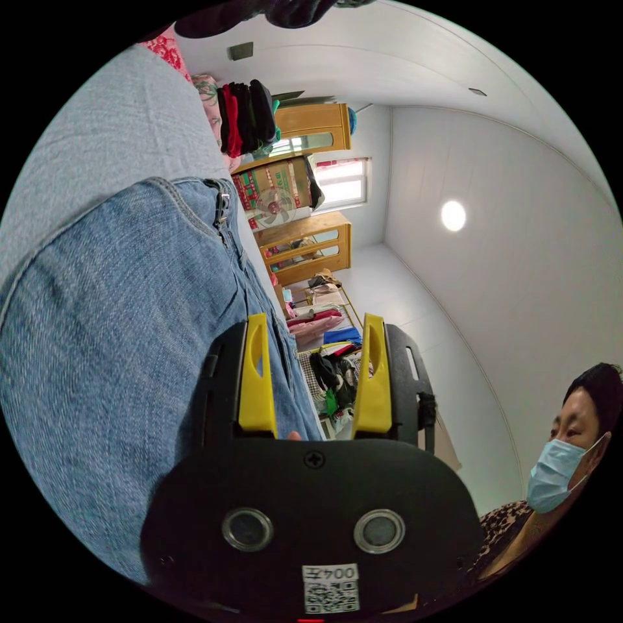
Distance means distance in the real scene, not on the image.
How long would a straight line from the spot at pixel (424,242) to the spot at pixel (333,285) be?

2.007 m

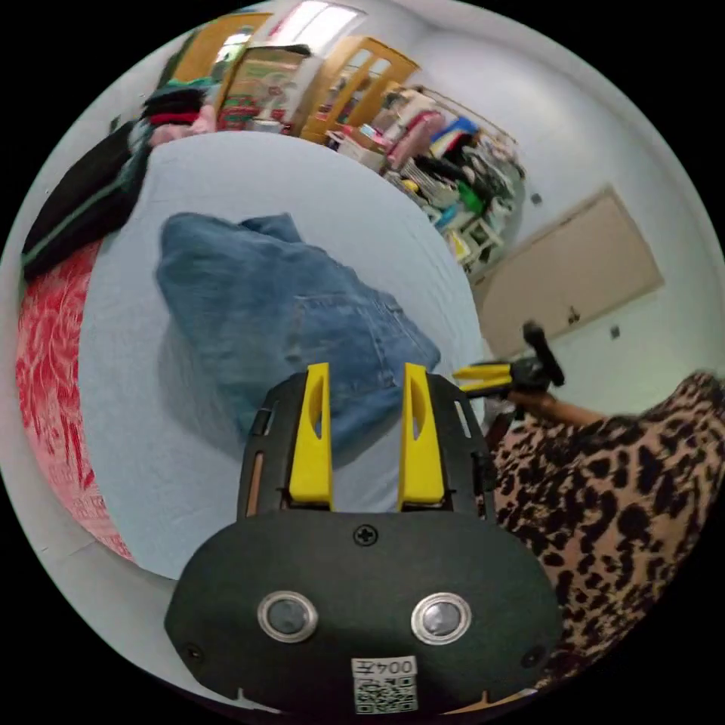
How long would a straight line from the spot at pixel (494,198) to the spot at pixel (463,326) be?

1.864 m

